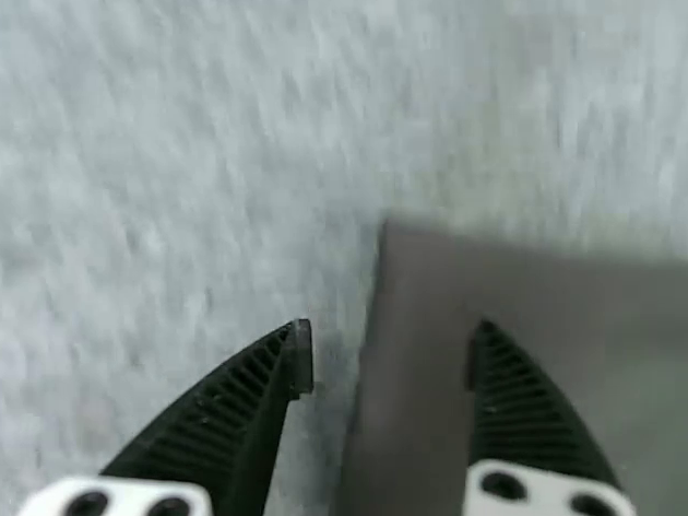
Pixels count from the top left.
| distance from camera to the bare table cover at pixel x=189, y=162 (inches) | 5.4 |
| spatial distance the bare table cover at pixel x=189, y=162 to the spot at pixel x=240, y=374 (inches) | 2.5 |
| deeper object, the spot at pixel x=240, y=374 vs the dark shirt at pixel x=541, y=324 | dark shirt at pixel x=541, y=324 |
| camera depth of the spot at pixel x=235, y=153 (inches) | 5.4 |
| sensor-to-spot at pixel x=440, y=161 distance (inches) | 6.0 |
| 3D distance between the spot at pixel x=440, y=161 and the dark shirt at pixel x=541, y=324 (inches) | 2.3 |
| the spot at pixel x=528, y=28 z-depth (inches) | 6.0 |
